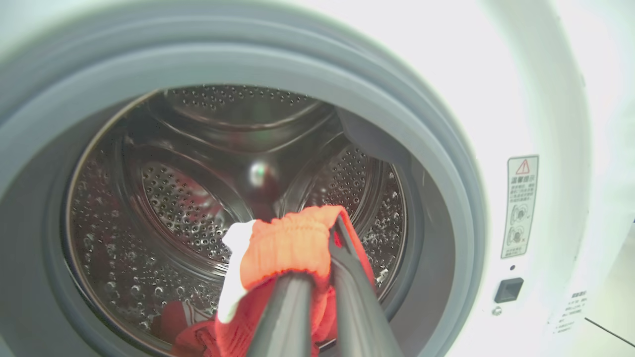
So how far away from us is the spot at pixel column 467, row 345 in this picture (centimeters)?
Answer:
Somewhere near 18 centimeters.
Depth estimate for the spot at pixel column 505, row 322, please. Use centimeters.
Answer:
18 centimeters.
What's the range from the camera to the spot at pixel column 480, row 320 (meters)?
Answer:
I'd say 0.18 meters.
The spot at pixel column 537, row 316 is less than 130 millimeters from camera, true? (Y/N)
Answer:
N
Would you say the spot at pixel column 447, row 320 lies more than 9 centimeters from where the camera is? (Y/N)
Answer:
Y
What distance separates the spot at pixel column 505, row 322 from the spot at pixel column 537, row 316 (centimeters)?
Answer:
About 3 centimeters.
